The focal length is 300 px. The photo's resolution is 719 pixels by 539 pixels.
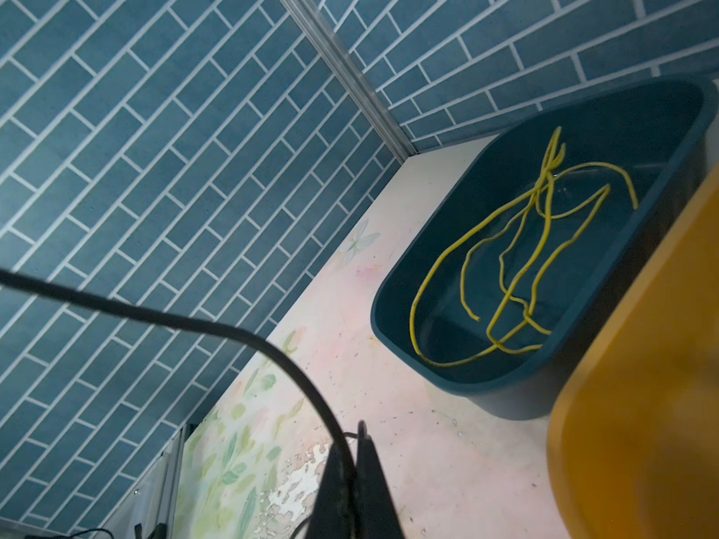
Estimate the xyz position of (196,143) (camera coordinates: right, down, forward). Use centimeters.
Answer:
(-29.4, -21.2, 54.6)

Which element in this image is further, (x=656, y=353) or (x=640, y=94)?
(x=640, y=94)

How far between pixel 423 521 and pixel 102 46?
711 mm

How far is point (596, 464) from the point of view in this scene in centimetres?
13.2

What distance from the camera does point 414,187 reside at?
54.6 centimetres

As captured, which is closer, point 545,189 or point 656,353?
point 656,353

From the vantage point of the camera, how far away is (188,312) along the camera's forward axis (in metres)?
0.582

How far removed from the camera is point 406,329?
0.290 meters

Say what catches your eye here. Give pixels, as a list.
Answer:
- thin yellow wire (412, 321)
- cable (190, 321)

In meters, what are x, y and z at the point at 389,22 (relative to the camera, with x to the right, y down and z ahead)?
(0.046, -0.360, 0.491)

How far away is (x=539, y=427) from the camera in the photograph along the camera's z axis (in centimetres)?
19.1

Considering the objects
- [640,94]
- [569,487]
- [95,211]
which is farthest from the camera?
[95,211]

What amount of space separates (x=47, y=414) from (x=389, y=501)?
0.743m

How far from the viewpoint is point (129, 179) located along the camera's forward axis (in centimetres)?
51.1

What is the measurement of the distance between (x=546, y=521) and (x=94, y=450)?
0.750 m

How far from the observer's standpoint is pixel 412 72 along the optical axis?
1.774 feet

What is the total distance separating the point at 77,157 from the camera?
1.569 ft

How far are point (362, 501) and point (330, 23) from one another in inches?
27.73
